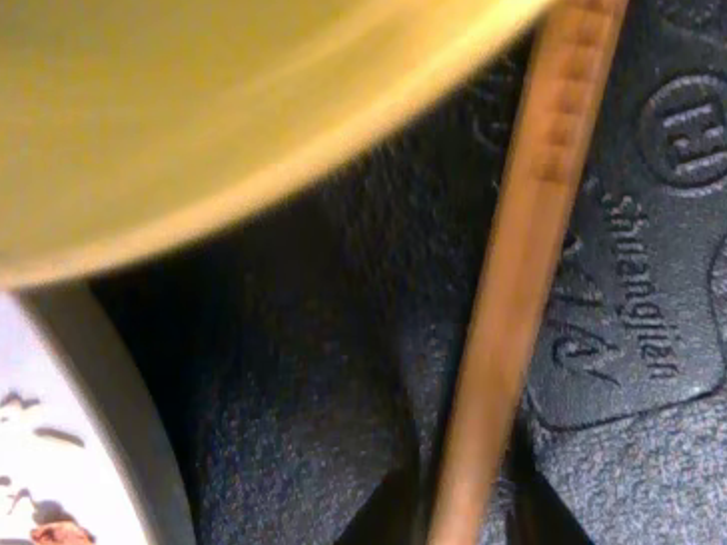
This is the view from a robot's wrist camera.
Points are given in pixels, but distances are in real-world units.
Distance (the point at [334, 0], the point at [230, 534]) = 0.082m
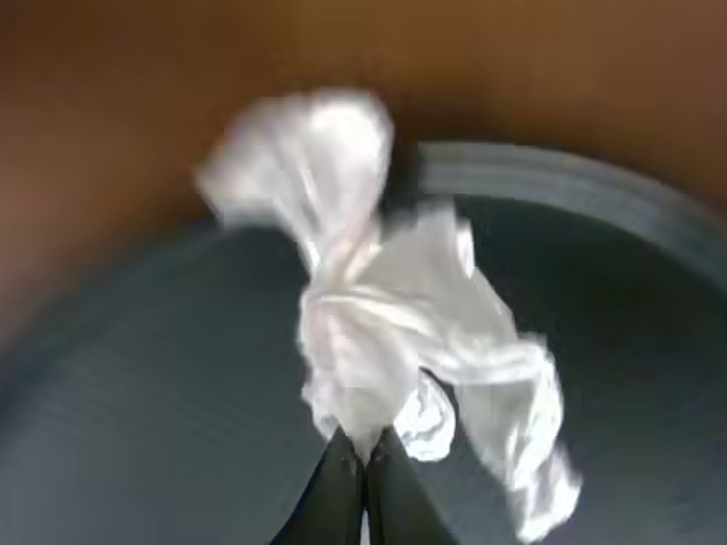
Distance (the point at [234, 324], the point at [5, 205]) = 0.071m
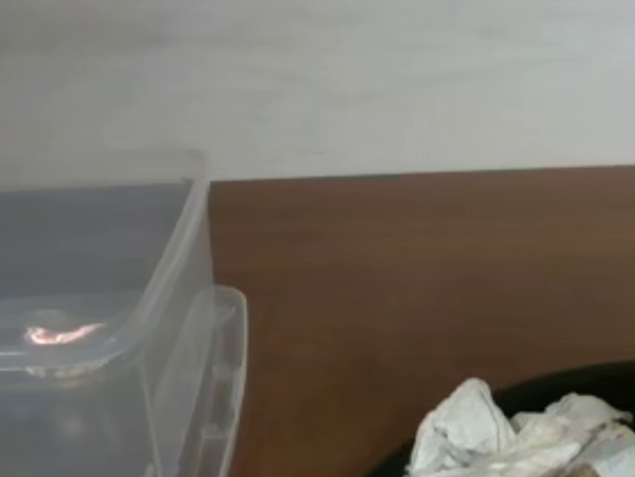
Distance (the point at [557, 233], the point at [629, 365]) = 0.175m
